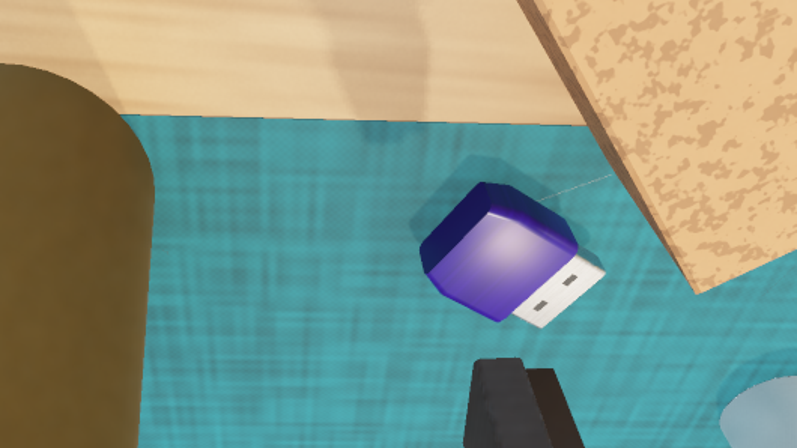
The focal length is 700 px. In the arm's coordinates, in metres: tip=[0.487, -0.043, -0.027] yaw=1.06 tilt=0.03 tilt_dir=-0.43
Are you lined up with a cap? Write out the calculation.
Cap: at (766, 438)
Where the gripper would land: (272, 217)
Gap right in the picture ≈ 0.123 m
Gap up in the picture ≈ -0.066 m
Picture right, in the arm's axes = (cos(yaw), sin(yaw)) = (cos(1.06), sin(1.06)) = (0.489, 0.872)
Picture up, in the arm's axes = (-sin(yaw), cos(yaw)) = (-0.872, 0.489)
Move = gap right × picture right + gap up × picture up = 0.123 × (0.489, 0.872) + (-0.066) × (-0.872, 0.489) = (0.118, 0.075) m
Goal = tip + move = (0.487, -0.043) + (0.118, 0.075) = (0.605, 0.032) m
Distance to move = √(0.118² + 0.075²) = 0.140 m
Lined up (within 0.02 m)? 0.140 ≥ 0.02, so no
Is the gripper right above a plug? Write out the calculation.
Plug: at (507, 257)
Where the gripper would land: (272, 217)
Gap right in the picture ≈ 0.049 m
Gap up in the picture ≈ -0.004 m
Picture right, in the arm's axes = (cos(yaw), sin(yaw)) = (cos(1.06), sin(1.06)) = (0.489, 0.872)
Picture up, in the arm's axes = (-sin(yaw), cos(yaw)) = (-0.872, 0.489)
Move = gap right × picture right + gap up × picture up = 0.049 × (0.489, 0.872) + (-0.004) × (-0.872, 0.489) = (0.027, 0.041) m
Goal = tip + move = (0.487, -0.043) + (0.027, 0.041) = (0.514, -0.002) m
Distance to move = √(0.027² + 0.041²) = 0.049 m
Lined up (within 0.02 m)? 0.049 ≥ 0.02, so no
